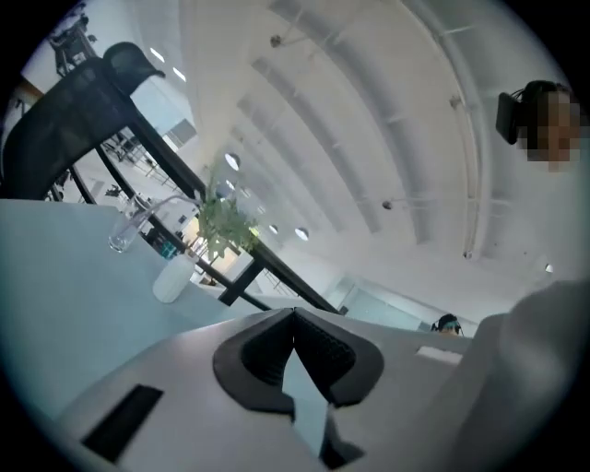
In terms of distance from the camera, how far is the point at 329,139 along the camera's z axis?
2.88m

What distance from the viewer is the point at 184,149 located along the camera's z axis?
3667 mm

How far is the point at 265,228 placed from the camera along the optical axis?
784.0 cm

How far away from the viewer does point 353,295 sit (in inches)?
192.57

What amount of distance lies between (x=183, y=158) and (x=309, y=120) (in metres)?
4.58

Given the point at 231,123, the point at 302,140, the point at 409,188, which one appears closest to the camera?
the point at 409,188

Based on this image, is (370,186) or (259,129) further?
(259,129)

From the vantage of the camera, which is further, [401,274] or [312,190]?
[312,190]

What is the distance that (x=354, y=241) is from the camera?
453.1 cm

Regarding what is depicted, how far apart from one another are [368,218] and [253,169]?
4725 millimetres

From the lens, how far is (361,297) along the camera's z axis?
15.458 feet

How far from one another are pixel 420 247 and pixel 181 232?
9.16m

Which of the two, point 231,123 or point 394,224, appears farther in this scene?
point 231,123

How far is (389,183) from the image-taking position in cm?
258.2

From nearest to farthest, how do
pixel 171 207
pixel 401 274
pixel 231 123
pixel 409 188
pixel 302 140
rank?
pixel 409 188 < pixel 401 274 < pixel 302 140 < pixel 231 123 < pixel 171 207

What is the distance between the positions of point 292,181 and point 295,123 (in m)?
1.94

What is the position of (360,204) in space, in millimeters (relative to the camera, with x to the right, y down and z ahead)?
(1867, -916, 3653)

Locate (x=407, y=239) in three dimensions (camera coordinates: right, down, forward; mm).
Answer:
(3045, 72, 3138)

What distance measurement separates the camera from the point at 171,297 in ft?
0.76

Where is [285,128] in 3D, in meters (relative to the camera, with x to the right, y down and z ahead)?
(-0.264, -3.039, 3.325)

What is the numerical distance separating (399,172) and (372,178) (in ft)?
2.67

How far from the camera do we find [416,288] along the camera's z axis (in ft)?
7.89

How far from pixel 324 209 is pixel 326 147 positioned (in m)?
2.20
